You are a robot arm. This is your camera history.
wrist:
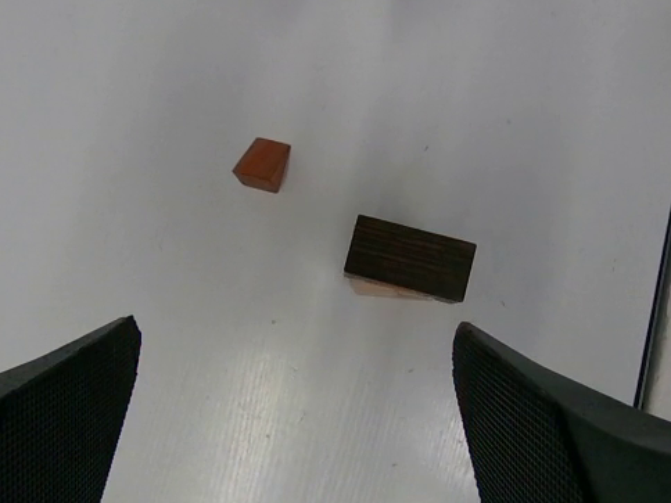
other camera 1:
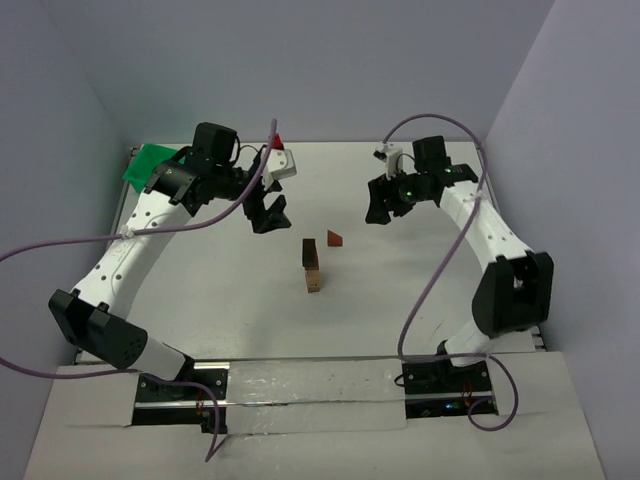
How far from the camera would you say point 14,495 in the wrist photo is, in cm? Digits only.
8.7
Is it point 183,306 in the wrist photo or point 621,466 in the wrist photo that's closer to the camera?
point 621,466 in the wrist photo
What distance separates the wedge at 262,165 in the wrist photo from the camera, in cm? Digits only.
41.2
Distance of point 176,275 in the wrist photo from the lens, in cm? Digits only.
43.3
